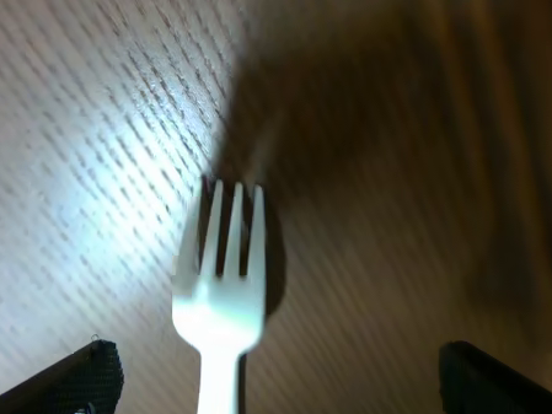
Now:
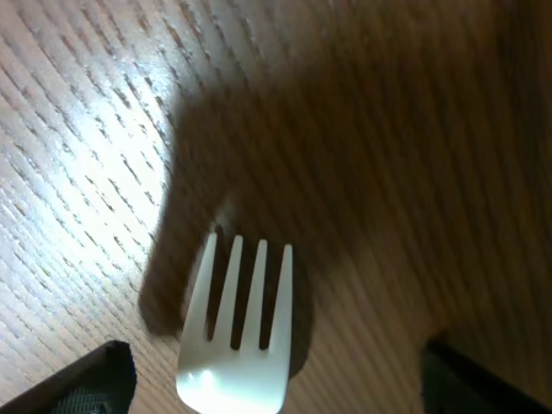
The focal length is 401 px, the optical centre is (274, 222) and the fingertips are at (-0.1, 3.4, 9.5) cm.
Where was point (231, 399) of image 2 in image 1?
[219, 324]
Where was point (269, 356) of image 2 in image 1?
[248, 281]
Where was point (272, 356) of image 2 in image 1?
[250, 282]
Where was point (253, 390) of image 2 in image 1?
[237, 316]
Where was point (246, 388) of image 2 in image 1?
[231, 315]
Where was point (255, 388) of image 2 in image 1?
[238, 315]
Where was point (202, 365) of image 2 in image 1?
[193, 293]
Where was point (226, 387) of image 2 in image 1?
[214, 312]
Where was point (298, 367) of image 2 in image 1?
[276, 300]
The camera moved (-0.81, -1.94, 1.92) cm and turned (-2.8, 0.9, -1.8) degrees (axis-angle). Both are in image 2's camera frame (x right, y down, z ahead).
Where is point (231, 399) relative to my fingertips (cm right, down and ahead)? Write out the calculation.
In image 1: (219, 324)
Lens distortion: small
Corrected for the turn = (219, 324) rotated by (2.8, -0.9, 1.8) degrees = (210, 302)
Disparity in y = 302 - 399 = -97 px
Pixels from centre = 302 - 222 = 80 px
Depth = (focal length · move down - pixels from centre · move ahead) / disparity = (401 · (-1.94) - 80 · 1.92) / (-97) = (-777.94 - 153.6) / (-97) = -931.54 / (-97) = 9.6 cm
Right of the camera = (x - centre x) · depth / focal length = (231 - 274) · 9.6 / 401 = -1.0 cm
Down from the camera = (y - centre y) · depth / focal length = (399 - 222) · 9.6 / 401 = 4.2 cm
From the fingertips = (right, down, depth) - fingertips = (-1.0, 4.2, 9.6) - (-0.1, 3.4, 9.5) = (-0.9, 0.8, 0.1) cm
Would closing now pinch that exact spot? yes
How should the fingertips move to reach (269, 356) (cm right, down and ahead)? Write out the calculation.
In image 1: (248, 281)
Lens distortion: small
Corrected for the turn = (248, 281) rotated by (2.8, -0.9, 1.8) degrees = (240, 260)
Disparity in y = 260 - 356 = -96 px
Pixels from centre = 260 - 222 = 38 px
Depth = (focal length · move down - pixels from centre · move ahead) / disparity = (401 · (-1.94) - 38 · 1.92) / (-96) = (-777.94 - 72.96) / (-96) = -850.9 / (-96) = 8.9 cm
Right of the camera = (x - centre x) · depth / focal length = (269 - 274) · 8.9 / 401 = -0.1 cm
Down from the camera = (y - centre y) · depth / focal length = (356 - 222) · 8.9 / 401 = 3.0 cm
From the fingertips = (right, down, depth) - fingertips = (-0.1, 3.0, 8.9) - (-0.1, 3.4, 9.5) = (0.0, -0.4, -0.6) cm
Would closing now pinch that exact spot? yes
